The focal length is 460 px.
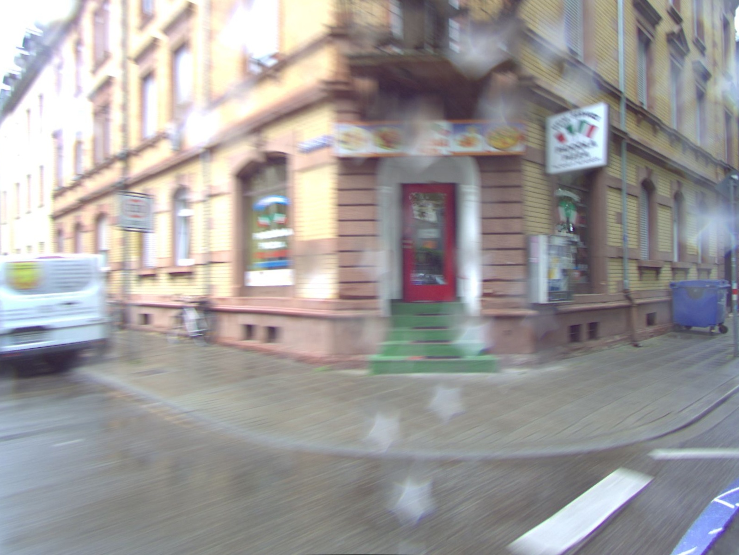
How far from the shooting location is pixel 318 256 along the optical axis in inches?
293

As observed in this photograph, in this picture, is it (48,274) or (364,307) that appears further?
(48,274)

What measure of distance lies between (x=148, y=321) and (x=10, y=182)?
20.1m

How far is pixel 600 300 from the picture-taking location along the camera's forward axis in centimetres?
869

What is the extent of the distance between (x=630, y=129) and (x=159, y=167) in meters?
10.5

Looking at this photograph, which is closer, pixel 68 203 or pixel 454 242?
pixel 454 242

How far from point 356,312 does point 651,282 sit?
794 centimetres

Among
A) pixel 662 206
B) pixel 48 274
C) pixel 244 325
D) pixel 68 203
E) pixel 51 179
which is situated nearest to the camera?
pixel 48 274

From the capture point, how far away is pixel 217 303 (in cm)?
952

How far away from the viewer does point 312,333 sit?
24.6 feet

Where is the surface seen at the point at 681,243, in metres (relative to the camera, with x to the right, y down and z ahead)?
(8.87, -0.93, 13.21)

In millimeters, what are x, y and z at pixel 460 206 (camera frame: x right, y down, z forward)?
(1573, -1181, 8003)

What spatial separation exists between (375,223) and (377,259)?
20.7 inches

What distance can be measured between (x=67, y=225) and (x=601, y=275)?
750 inches

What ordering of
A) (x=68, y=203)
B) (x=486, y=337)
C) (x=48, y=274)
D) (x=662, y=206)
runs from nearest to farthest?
1. (x=486, y=337)
2. (x=48, y=274)
3. (x=662, y=206)
4. (x=68, y=203)

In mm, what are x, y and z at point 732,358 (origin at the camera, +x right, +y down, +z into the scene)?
(6071, 1304, 7808)

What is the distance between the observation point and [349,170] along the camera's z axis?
7038mm

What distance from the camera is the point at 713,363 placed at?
7455mm

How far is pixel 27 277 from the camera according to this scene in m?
7.43

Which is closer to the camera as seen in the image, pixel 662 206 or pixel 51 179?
pixel 662 206

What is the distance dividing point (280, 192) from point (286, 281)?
164 cm

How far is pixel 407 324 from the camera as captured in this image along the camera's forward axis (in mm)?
7182

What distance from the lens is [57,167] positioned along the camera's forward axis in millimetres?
19331
